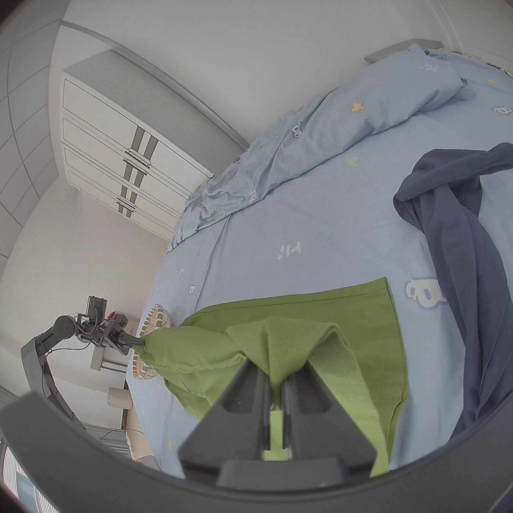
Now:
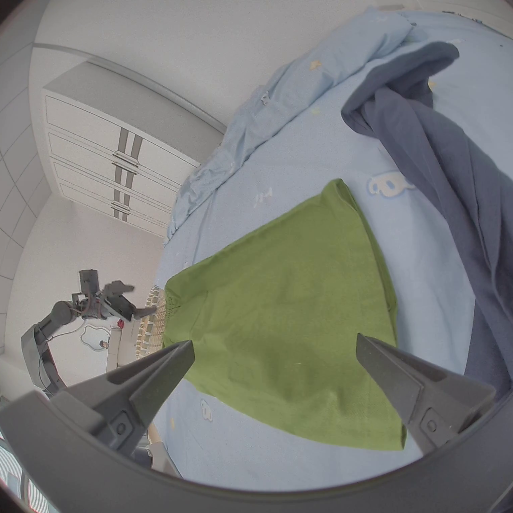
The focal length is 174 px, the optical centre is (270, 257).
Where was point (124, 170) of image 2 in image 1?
[134, 168]
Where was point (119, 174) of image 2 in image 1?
[129, 171]
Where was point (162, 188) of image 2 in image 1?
[171, 192]
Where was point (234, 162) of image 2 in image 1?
[255, 192]
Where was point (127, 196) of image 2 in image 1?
[134, 194]
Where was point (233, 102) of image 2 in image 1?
[254, 116]
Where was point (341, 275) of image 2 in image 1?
[368, 373]
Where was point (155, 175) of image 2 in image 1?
[166, 178]
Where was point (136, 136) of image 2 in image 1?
[151, 137]
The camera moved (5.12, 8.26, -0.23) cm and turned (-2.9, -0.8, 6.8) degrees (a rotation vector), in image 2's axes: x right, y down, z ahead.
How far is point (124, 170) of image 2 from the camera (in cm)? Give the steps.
Match in image 1: (134, 168)
Lens distortion: too large to triangulate
Estimated depth ~ 112.6 cm
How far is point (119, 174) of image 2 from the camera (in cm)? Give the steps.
Match in image 1: (129, 171)
Lens distortion: too large to triangulate
Estimated depth ~ 115.6 cm
